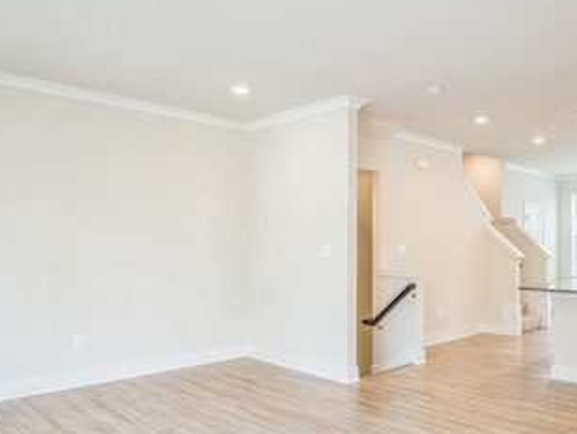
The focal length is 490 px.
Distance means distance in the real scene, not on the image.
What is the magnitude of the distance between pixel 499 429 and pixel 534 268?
480cm

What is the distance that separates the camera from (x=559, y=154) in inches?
293

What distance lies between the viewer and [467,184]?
7.24 m

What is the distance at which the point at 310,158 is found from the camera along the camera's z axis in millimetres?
5453

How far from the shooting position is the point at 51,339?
5270mm

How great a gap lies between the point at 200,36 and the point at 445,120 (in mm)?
3142

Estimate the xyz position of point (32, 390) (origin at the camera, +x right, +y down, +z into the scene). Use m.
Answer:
(-2.22, 1.58, 5.15)

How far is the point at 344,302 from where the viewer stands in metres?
4.94

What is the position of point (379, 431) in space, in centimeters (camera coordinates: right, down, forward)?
(71, 161, 361)

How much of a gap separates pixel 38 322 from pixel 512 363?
4865 mm

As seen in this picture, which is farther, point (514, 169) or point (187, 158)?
point (514, 169)

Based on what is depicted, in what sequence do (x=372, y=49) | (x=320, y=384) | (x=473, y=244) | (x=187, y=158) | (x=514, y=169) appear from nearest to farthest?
(x=372, y=49)
(x=320, y=384)
(x=187, y=158)
(x=473, y=244)
(x=514, y=169)

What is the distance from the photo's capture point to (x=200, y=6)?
10.9ft

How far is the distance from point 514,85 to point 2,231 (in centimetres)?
482

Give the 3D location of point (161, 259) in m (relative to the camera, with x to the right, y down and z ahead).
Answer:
(-1.29, 0.46, 5.86)

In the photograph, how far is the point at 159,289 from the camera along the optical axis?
583 centimetres

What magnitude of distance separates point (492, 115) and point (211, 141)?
3335 millimetres

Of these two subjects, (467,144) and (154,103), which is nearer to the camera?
(154,103)

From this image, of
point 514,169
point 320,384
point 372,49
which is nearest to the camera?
point 372,49

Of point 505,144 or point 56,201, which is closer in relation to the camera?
point 56,201

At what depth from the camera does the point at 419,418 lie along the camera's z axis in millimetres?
3806

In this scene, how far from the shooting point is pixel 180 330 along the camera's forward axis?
5955mm

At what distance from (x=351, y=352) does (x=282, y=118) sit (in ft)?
9.07
